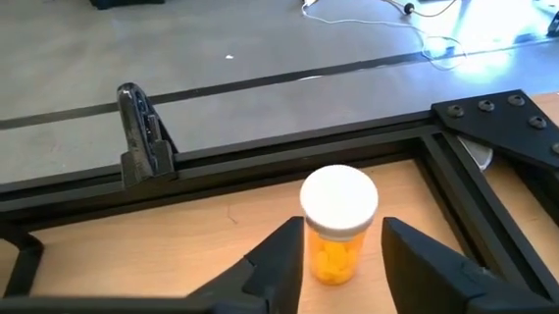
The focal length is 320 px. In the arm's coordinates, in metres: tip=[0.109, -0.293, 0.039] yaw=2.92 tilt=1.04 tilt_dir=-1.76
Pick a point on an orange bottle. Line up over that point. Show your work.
Orange bottle: at (337, 225)
Spot straight below the gripper: (343, 229)
Offset right in the image ≈ -0.002 m
Offset up in the image ≈ -0.004 m
Image right, in the arm's axes = (cos(yaw), sin(yaw)) = (cos(2.92), sin(2.92)) = (-0.976, 0.220)
Image up, in the arm's axes = (-sin(yaw), cos(yaw)) = (-0.220, -0.976)
Move = offset right · image right + offset up · image up = -0.002 · (-0.976, 0.220) + (-0.004) · (-0.220, -0.976) = (0.003, 0.003) m
New position = tip + move = (0.109, -0.293) + (0.003, 0.003) = (0.112, -0.290) m
Length of the move = √(0.003² + 0.003²) = 0.004 m
Already lined up (within 0.02 m)? 0.004 < 0.02, so yes
